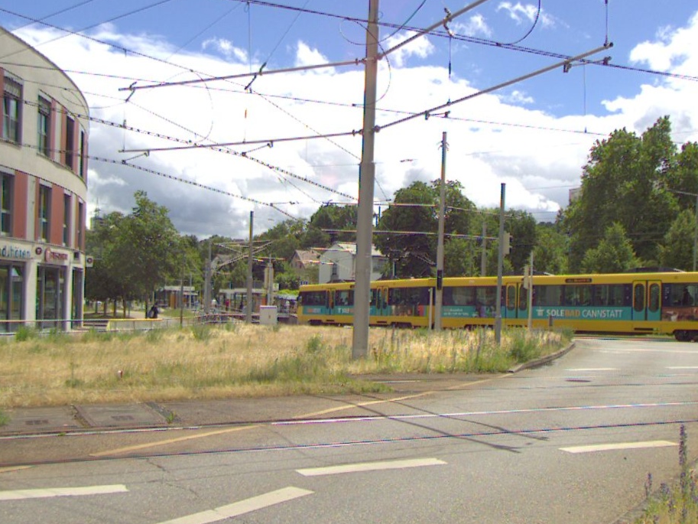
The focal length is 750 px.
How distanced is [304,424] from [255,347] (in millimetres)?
11635

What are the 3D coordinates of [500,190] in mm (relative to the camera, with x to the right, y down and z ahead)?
(3944, -1785, 20366)

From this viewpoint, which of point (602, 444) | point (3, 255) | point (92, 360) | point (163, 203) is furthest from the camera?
point (163, 203)

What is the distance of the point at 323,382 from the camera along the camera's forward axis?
12502mm

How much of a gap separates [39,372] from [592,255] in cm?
6147

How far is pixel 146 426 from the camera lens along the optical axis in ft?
26.9

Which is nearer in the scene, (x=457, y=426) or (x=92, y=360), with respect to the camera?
(x=457, y=426)

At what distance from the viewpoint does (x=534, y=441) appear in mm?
8031

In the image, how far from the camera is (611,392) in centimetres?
1249

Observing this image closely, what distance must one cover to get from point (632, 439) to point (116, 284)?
49974 mm

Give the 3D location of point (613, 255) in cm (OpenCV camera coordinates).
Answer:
(2245, -42, 6658)

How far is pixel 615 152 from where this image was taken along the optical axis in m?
82.4

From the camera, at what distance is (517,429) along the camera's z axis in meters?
8.77

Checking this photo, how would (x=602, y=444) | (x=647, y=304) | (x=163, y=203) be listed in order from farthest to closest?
(x=163, y=203), (x=647, y=304), (x=602, y=444)

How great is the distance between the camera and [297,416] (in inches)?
363

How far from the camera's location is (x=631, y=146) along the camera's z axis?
82.3 m

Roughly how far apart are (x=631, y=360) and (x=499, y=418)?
34.2ft

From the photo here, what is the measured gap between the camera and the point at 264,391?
37.7 ft

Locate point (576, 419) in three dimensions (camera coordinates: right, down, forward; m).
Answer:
(2.83, 1.91, 9.64)

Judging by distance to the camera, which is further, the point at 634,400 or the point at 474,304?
the point at 474,304

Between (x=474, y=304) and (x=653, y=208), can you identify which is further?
(x=653, y=208)

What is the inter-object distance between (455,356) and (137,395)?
7808 mm

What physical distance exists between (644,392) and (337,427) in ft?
20.8
